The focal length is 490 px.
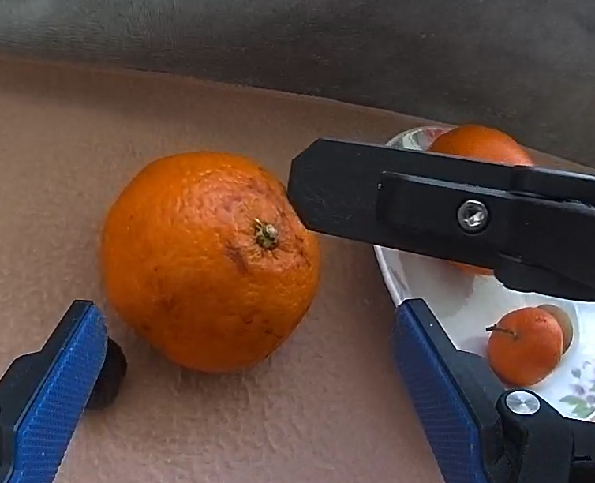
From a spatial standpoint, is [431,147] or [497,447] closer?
[497,447]

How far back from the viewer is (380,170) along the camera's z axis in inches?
3.54

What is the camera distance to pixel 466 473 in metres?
0.073

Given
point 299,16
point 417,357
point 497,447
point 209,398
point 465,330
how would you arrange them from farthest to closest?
point 465,330 > point 299,16 > point 209,398 > point 417,357 > point 497,447

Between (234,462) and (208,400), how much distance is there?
2.3 cm

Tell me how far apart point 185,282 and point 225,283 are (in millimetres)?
11

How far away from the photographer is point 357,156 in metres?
0.092

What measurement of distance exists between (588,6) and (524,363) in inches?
7.84

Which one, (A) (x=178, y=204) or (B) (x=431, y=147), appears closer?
(A) (x=178, y=204)

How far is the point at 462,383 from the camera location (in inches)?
3.39

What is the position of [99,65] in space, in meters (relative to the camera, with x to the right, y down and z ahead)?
(-0.088, -0.078, 0.193)

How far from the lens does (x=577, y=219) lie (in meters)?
0.065

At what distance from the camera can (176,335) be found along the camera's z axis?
13.6 cm

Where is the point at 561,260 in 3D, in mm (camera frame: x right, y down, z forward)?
(41, 4, 68)

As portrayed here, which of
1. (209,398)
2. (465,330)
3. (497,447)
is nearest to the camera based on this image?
(497,447)

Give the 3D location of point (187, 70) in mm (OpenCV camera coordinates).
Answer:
(-50, -78, 209)

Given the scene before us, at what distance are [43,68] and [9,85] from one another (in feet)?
0.065

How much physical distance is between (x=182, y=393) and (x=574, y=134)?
34.5 centimetres

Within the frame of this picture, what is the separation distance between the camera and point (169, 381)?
156 mm

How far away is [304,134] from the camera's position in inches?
9.48

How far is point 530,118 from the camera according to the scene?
0.309m

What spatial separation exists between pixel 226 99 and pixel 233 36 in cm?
4.4

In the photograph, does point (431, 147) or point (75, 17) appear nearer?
point (75, 17)
